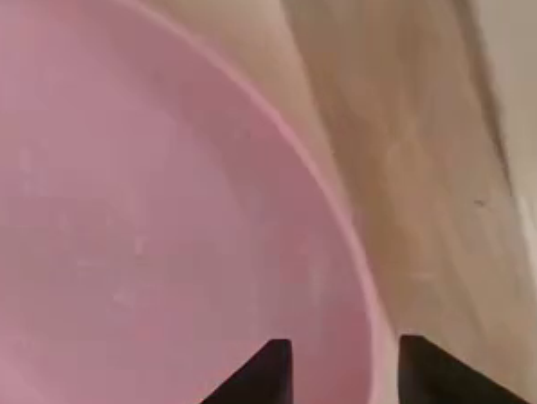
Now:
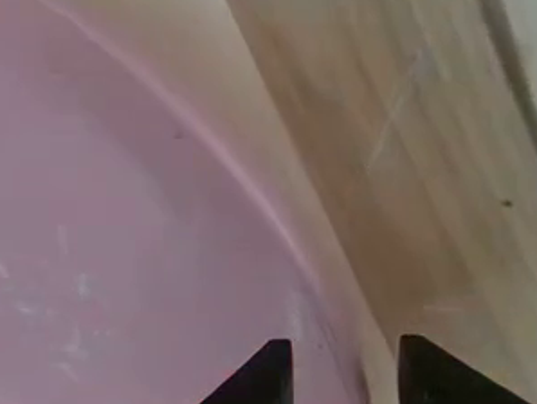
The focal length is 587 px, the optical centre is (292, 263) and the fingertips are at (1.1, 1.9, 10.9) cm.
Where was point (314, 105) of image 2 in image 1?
[352, 125]
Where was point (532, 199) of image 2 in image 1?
[496, 200]
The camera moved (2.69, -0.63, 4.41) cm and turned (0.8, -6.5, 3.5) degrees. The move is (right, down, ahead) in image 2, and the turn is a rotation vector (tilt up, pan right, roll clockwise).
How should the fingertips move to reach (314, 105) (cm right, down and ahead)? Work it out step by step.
In image 1: (352, 125)
Lens distortion: small
Without the rotation = (352, 125) rotated by (-0.8, 6.5, -3.5) degrees = (412, 126)
Shift in x = 412 − 314 = 98 px
Pixels from centre = 412 − 292 = 120 px
Depth = (focal length × move right − pixels from centre × move ahead) / shift = (587 × 2.69 − 120 × 4.41) / 98 = (1579.03 − 529.2) / 98 = 1049.83 / 98 = 10.7 cm
Right of the camera = (x − centre x) × depth / focal length = (314 − 292) × 10.7 / 587 = 0.4 cm
Down from the camera = (y − centre y) × depth / focal length = (105 − 263) × 10.7 / 587 = -2.9 cm
Offset = (right, down, depth) − fingertips = (0.4, -2.9, 10.7) − (1.1, 1.9, 10.9) = (-0.7, -4.8, -0.2) cm
If I closed now, would that point be between the fingertips? no
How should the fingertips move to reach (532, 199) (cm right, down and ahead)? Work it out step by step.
In image 1: (496, 200)
Lens distortion: small
Without the rotation = (496, 200) rotated by (-0.8, 6.5, -3.5) degrees = (569, 191)
Shift in x = 569 − 532 = 37 px
Pixels from centre = 569 − 292 = 277 px
Depth = (focal length × move right − pixels from centre × move ahead) / shift = (587 × 2.69 − 277 × 4.41) / 37 = (1579.03 − 1221.57) / 37 = 357.46 / 37 = 9.7 cm
Right of the camera = (x − centre x) × depth / focal length = (532 − 292) × 9.7 / 587 = 4.0 cm
Down from the camera = (y − centre y) × depth / focal length = (199 − 263) × 9.7 / 587 = -1.1 cm
Offset = (right, down, depth) − fingertips = (4.0, -1.1, 9.7) − (1.1, 1.9, 10.9) = (2.9, -3.0, -1.2) cm
If I closed now, would that point be between the fingertips? no
